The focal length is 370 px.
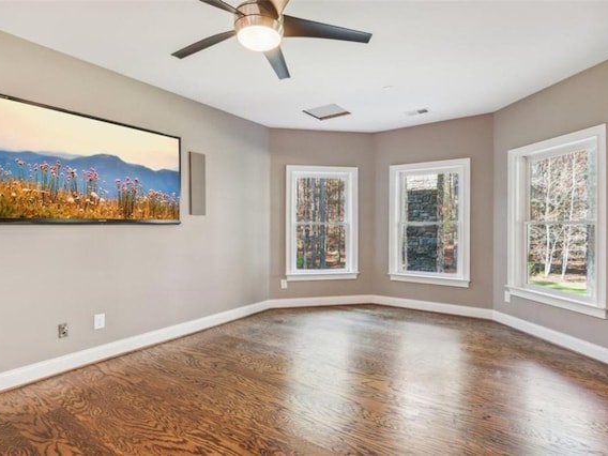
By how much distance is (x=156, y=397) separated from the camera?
8.38 ft

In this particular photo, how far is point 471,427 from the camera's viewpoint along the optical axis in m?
2.12

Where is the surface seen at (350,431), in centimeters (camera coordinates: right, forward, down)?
(27, 210, 116)

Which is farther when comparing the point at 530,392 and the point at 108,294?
the point at 108,294

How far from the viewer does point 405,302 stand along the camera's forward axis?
17.1 ft

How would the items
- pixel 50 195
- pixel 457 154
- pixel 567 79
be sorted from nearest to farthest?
pixel 50 195
pixel 567 79
pixel 457 154

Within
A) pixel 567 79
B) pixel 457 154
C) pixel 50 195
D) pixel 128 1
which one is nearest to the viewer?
pixel 128 1

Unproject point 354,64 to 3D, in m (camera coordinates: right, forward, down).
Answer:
(0.44, 3.16, -1.40)

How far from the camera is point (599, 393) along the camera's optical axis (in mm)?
2536

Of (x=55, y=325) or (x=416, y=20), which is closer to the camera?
(x=416, y=20)

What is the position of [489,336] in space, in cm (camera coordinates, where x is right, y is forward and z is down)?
(196, 386, 115)

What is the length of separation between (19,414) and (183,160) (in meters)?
2.57

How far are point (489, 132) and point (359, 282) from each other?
2681 mm

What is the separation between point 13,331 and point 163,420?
4.63 ft

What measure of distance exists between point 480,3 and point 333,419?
2709mm

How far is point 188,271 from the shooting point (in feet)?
13.4

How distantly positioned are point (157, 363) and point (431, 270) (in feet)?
11.8

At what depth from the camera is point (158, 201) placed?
3717 millimetres

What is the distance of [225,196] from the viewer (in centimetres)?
453

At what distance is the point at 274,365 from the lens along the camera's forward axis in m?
3.10

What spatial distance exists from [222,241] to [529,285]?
3561mm

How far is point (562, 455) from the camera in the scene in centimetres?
186

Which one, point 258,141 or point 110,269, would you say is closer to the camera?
point 110,269
